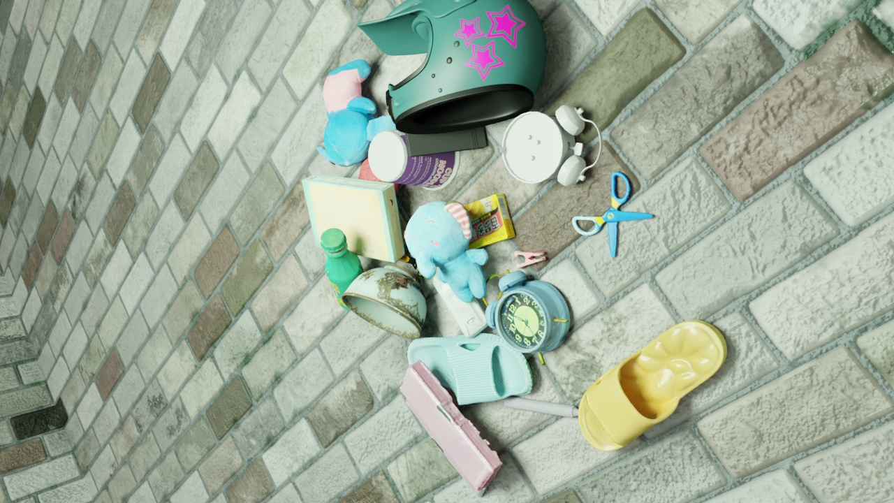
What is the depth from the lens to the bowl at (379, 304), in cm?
116.5
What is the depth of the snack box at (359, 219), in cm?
118.8
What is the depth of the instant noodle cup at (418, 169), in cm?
109.6
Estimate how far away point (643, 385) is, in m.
0.86
